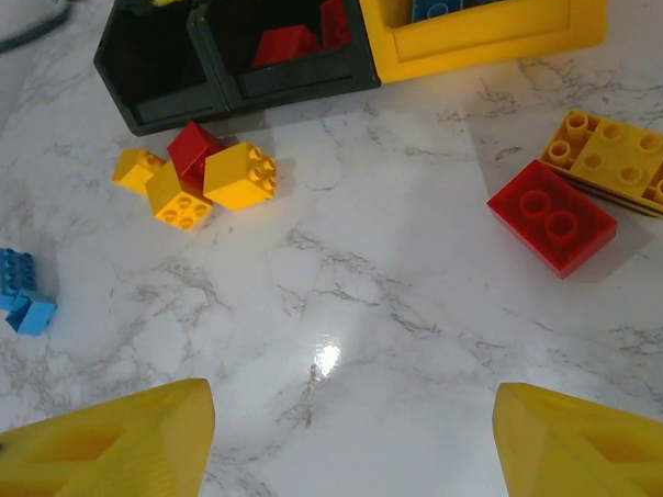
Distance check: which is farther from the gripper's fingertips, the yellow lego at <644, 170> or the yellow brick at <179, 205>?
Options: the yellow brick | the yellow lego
the yellow brick

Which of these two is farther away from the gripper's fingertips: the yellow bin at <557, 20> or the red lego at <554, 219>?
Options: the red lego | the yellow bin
the yellow bin

